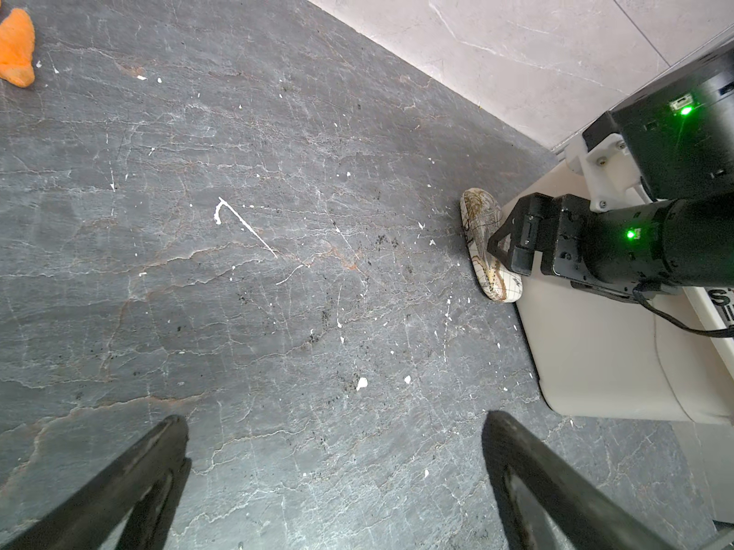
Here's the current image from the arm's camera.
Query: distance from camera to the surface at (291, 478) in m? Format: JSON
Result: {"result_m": 0.215}
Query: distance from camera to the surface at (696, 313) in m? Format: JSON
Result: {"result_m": 0.295}
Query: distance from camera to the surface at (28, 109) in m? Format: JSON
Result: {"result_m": 0.193}
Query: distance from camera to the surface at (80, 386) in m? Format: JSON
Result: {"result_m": 0.166}
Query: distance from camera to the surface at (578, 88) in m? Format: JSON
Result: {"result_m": 0.677}
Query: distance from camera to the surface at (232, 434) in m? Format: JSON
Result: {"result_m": 0.203}
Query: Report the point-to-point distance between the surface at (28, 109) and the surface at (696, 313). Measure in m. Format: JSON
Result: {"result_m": 0.552}
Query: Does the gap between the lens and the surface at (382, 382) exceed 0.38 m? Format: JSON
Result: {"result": false}
